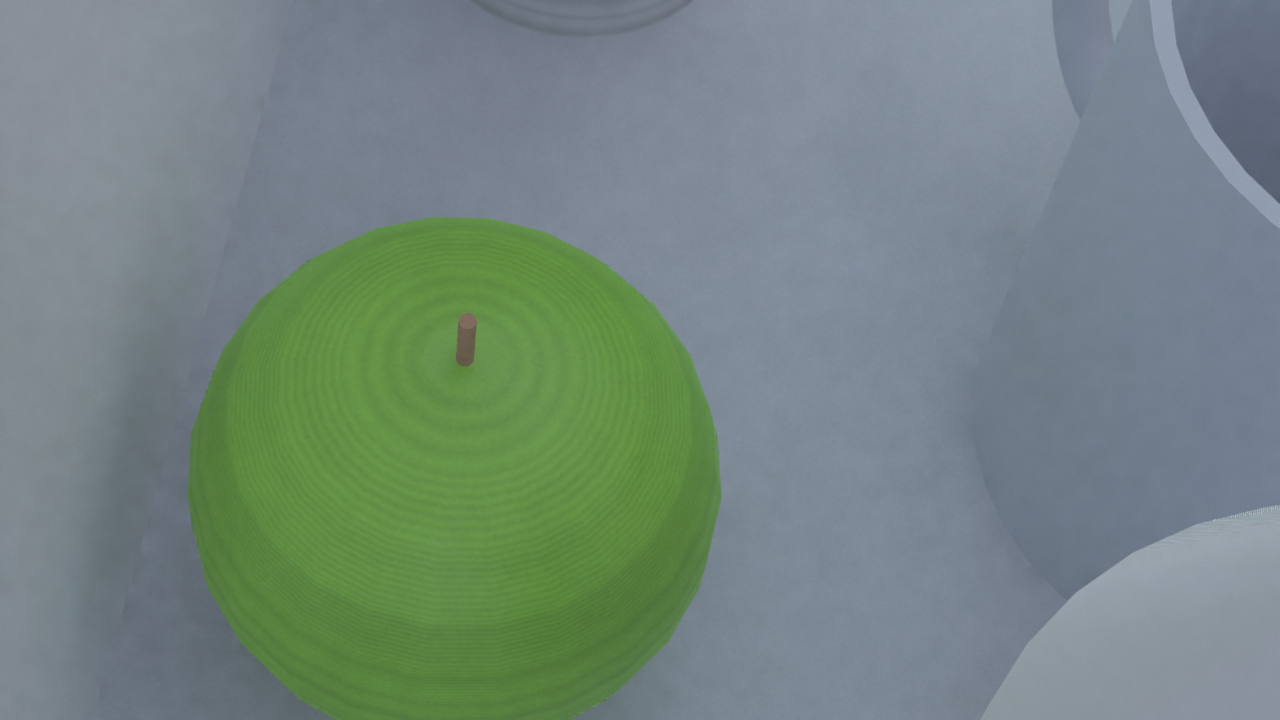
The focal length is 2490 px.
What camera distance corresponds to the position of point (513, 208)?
44.5 centimetres

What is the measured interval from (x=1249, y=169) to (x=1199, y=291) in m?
0.103

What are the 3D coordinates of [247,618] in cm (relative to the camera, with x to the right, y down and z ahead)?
(-5.6, 3.7, 35.5)

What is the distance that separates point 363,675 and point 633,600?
0.039 meters

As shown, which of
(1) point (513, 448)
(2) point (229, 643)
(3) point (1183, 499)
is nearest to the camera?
(1) point (513, 448)

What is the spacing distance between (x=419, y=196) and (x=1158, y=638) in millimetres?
275

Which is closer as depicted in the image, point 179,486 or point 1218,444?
point 1218,444

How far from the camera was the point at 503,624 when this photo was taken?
342 millimetres

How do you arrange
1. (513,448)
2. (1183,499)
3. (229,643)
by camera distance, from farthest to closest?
(229,643), (1183,499), (513,448)

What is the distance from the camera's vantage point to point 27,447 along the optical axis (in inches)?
12.33

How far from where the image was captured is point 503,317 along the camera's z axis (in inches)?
13.74

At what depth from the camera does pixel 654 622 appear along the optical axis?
35.9cm

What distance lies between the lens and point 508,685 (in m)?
0.349

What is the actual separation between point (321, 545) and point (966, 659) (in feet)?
0.399

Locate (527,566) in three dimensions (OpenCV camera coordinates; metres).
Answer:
(-0.015, 0.028, 0.340)

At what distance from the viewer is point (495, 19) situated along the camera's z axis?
18.35 inches

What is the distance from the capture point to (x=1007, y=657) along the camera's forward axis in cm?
41.0

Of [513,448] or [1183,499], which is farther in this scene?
[1183,499]

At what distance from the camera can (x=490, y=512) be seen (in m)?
0.338

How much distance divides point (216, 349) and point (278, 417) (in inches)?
3.28

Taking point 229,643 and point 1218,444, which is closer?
point 1218,444

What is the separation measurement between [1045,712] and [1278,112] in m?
0.250

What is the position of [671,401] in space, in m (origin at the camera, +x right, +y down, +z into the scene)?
(0.005, 0.006, 0.357)
